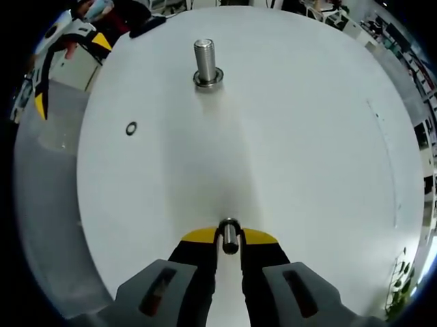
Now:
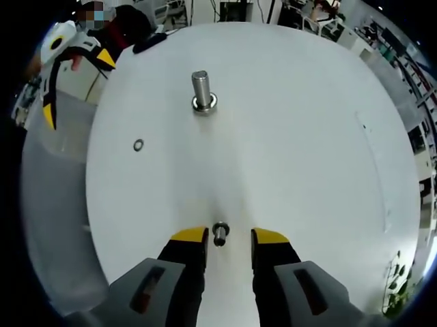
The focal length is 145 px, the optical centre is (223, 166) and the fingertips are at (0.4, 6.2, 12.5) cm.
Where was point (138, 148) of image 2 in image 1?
[130, 131]
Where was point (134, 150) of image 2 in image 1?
[127, 134]
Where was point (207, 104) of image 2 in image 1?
[211, 79]
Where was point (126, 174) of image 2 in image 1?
[118, 162]
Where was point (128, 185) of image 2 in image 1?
[120, 175]
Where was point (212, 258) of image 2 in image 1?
[222, 258]
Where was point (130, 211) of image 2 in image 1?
[122, 206]
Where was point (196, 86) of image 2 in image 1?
[199, 56]
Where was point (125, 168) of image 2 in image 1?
[118, 156]
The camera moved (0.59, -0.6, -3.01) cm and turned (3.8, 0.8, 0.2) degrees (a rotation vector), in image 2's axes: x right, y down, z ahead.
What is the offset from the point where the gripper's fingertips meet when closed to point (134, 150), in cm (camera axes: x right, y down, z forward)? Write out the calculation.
Same point in image 1: (127, 134)
Lens distortion: too large to triangulate
Depth by eye ≈ 18.7 cm
Right of the camera ≈ -13.3 cm
Down from the camera ≈ -2.5 cm
From the fingertips = (right, down, depth) - fingertips = (-13.3, -2.5, 18.7) - (0.4, 6.2, 12.5) = (-13.7, -8.7, 6.2) cm
Between the fingers? no
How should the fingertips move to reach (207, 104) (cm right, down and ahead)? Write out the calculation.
Same point in image 1: (211, 79)
Lens distortion: too large to triangulate
Depth by eye ≈ 18.3 cm
Right of the camera ≈ -2.2 cm
Down from the camera ≈ -8.4 cm
From the fingertips = (right, down, depth) - fingertips = (-2.2, -8.4, 18.3) - (0.4, 6.2, 12.5) = (-2.6, -14.6, 5.8) cm
Between the fingers? no
